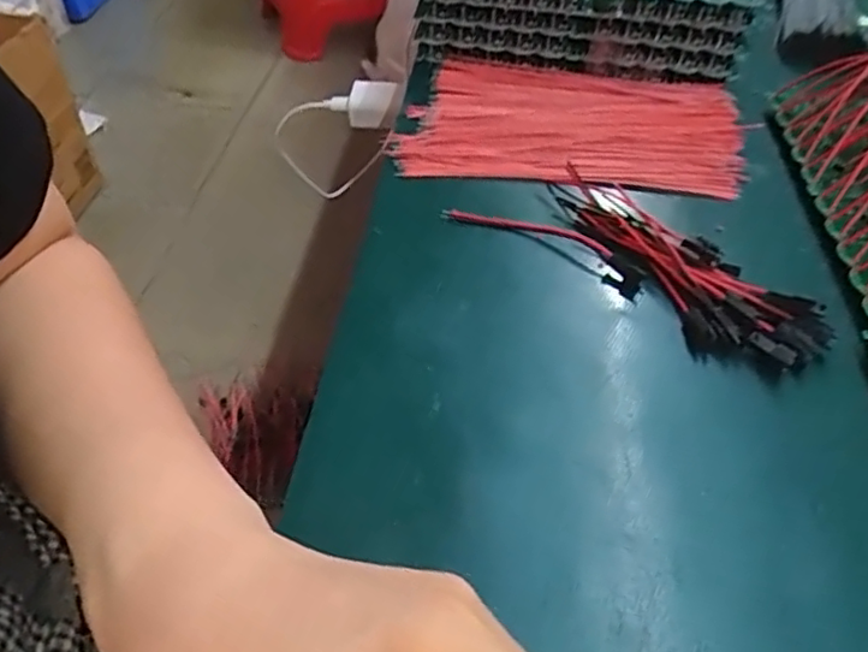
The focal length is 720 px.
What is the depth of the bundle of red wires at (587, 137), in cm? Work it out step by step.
Edges: (393, 137), (745, 161)
Real span ≈ 20.2 cm
Apparent span = √((745 − 393)² + (161 − 137)²) = 353 px
Distance from the camera = focal length × real span ÷ apparent span = 720 × 20.2 ÷ 353 = 41.2 cm
